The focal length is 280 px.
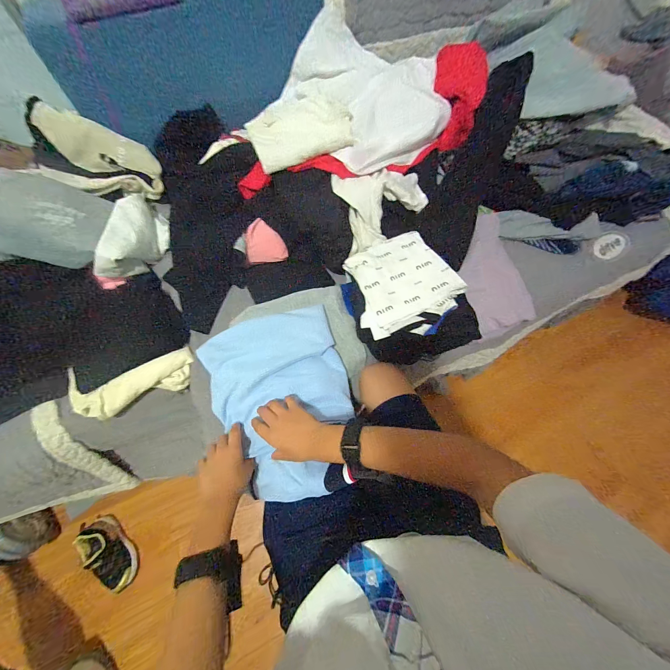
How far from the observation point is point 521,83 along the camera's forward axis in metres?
0.605

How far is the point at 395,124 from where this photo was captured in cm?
60.5

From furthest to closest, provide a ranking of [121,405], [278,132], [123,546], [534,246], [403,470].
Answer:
[123,546] > [534,246] > [278,132] > [121,405] > [403,470]

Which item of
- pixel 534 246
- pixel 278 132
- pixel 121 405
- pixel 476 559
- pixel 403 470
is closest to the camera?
pixel 476 559

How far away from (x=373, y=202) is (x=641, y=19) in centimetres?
87.0

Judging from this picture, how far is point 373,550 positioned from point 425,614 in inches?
3.08

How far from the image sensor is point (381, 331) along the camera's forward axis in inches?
20.50

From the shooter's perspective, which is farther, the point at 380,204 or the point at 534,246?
the point at 534,246

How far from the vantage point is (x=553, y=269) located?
70.7 centimetres

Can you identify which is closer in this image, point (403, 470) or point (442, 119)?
point (403, 470)

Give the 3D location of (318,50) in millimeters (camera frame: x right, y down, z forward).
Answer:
(-37, -636, 629)

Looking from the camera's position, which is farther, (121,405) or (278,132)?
(278,132)

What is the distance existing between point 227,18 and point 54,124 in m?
0.403

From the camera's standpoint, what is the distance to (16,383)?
0.535 metres

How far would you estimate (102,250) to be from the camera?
53.0 centimetres

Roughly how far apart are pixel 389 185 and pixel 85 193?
24.84 inches

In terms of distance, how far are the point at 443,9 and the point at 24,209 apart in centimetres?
100.3

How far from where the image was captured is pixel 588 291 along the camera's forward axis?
2.451ft

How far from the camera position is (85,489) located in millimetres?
701

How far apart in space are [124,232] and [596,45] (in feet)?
3.998

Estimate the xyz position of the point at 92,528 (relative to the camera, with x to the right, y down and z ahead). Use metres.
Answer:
(-0.647, 0.517, 0.753)

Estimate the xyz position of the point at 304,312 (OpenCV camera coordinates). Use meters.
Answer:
(-0.061, -0.044, 0.559)

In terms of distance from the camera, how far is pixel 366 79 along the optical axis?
59.3 cm
